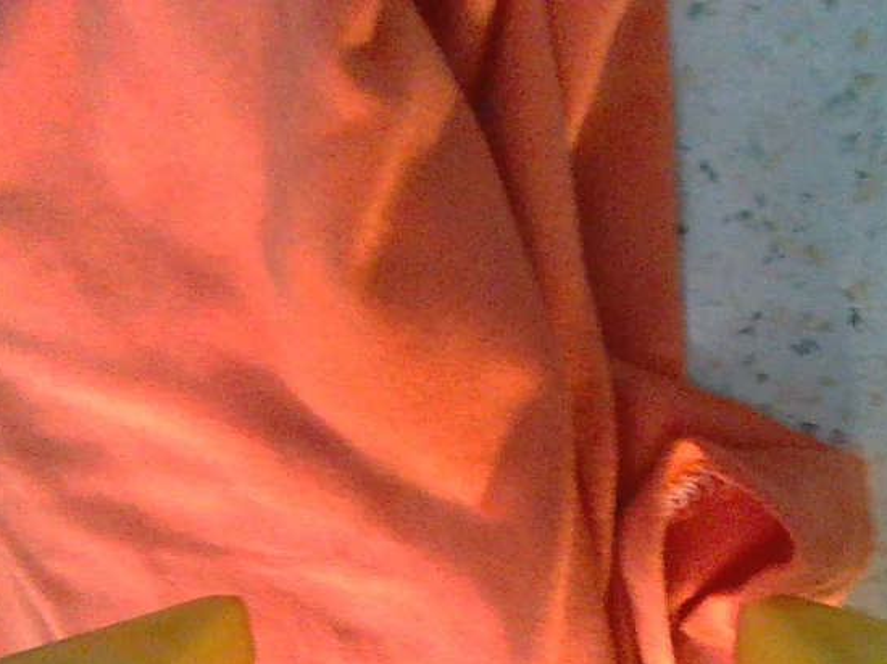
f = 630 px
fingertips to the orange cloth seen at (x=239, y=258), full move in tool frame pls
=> Left by 41 mm, up by 46 mm and forward by 34 mm
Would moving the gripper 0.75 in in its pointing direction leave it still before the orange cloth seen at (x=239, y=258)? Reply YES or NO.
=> YES
